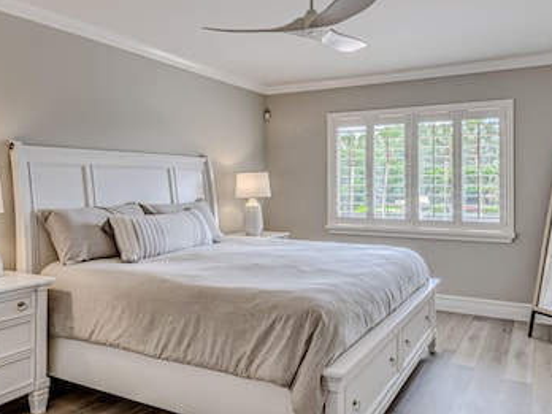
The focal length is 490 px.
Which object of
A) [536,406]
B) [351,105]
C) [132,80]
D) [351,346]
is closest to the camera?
[351,346]

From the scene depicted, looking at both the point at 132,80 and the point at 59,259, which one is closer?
the point at 59,259

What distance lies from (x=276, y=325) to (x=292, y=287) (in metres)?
0.26

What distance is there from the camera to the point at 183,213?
13.3 ft

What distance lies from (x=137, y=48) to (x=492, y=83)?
3435 millimetres

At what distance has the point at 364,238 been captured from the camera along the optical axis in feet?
18.2

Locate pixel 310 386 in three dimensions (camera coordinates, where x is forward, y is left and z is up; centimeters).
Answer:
(218, -15, -77)

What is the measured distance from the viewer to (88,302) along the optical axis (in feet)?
9.83

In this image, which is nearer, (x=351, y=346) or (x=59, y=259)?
(x=351, y=346)

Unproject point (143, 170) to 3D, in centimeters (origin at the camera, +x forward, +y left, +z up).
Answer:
(426, 116, 33)

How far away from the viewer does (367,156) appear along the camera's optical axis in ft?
18.0

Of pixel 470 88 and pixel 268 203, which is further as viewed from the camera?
pixel 268 203

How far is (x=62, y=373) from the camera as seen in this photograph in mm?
3163

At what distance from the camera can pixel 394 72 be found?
515cm

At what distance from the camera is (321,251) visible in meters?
3.70

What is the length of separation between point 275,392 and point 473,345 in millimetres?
2401

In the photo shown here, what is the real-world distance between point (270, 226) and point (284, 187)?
0.52 m

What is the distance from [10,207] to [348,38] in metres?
2.51

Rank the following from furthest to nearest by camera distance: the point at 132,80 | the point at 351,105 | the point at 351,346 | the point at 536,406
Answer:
1. the point at 351,105
2. the point at 132,80
3. the point at 536,406
4. the point at 351,346

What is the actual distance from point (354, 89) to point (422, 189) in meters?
1.39

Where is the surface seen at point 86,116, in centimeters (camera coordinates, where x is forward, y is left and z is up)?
(385, 151, 73)

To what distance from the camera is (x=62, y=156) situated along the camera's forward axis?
3.59 m

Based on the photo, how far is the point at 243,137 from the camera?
5.73 m
